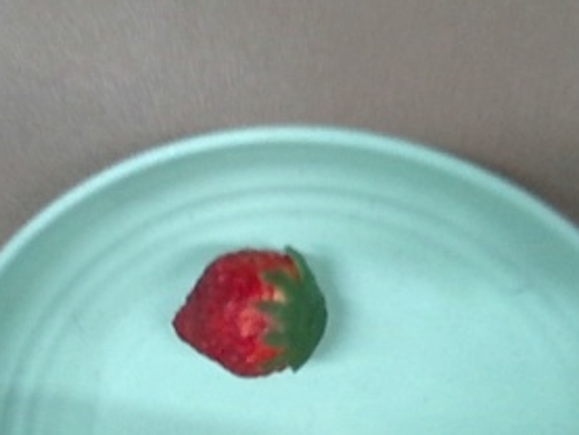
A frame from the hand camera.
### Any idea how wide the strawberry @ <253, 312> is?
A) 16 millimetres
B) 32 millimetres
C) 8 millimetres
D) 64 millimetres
B

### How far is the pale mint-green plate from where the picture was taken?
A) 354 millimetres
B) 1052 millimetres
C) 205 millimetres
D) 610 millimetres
C

